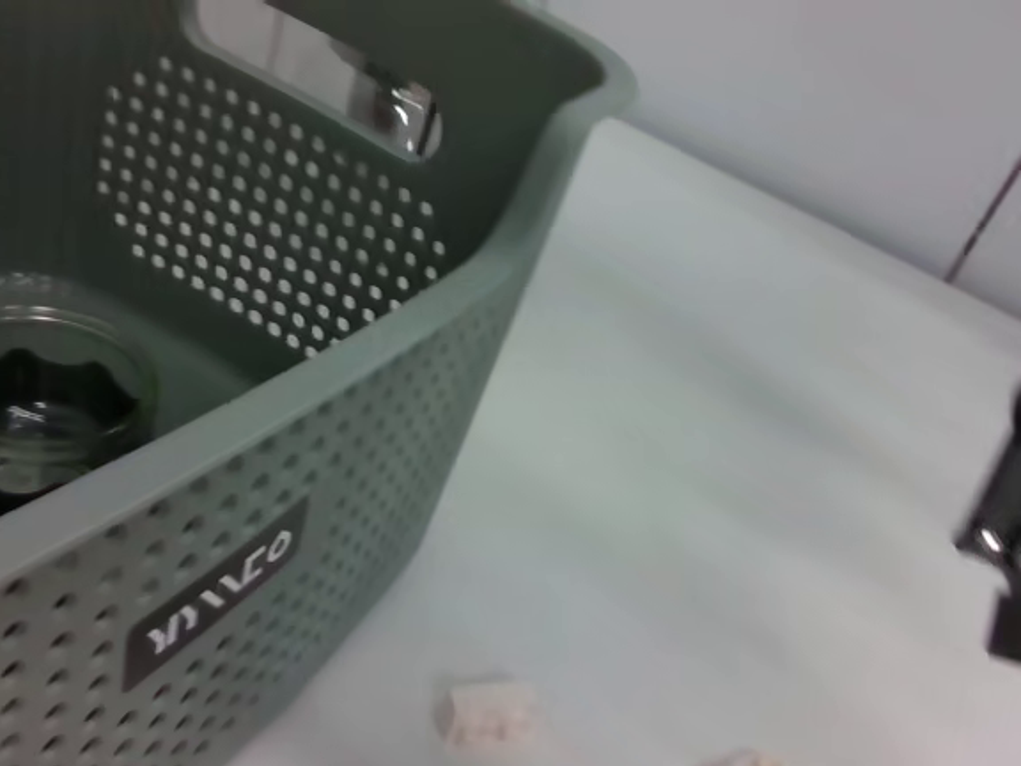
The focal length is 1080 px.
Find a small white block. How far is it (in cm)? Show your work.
Location: (483, 713)
Endpoints: (438, 720), (536, 708)
Size in pixels = √((536 − 438)² + (720 − 708)²) = 99 px
Physical size ≈ 3.3 cm
Distance = focal length × physical size ÷ size in pixels = 1080 × 3.3 ÷ 99 = 36.0 cm
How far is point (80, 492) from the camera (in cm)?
17.3
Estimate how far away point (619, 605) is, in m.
0.423
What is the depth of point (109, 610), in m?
0.201
